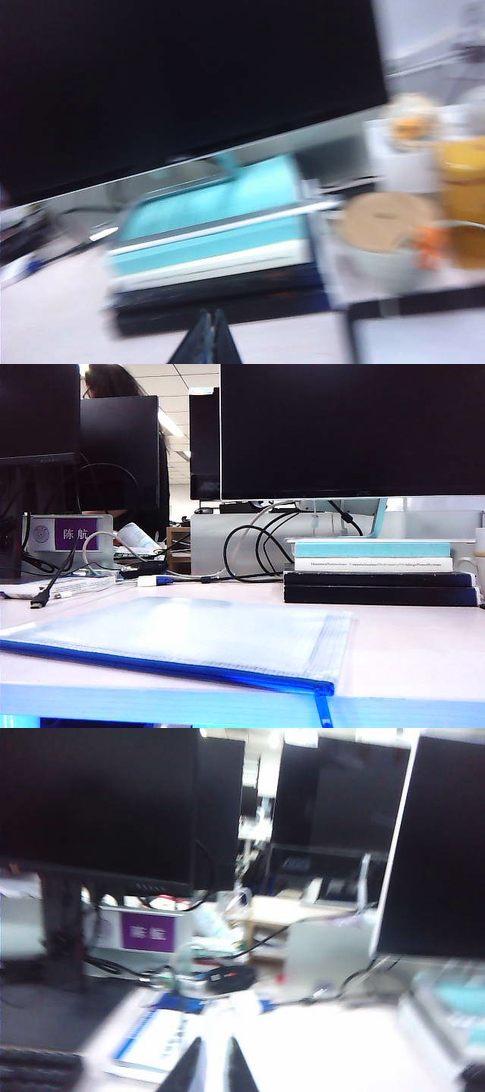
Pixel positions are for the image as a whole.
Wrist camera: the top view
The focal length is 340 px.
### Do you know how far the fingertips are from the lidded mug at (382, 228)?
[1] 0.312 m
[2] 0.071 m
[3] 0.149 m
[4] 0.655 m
1

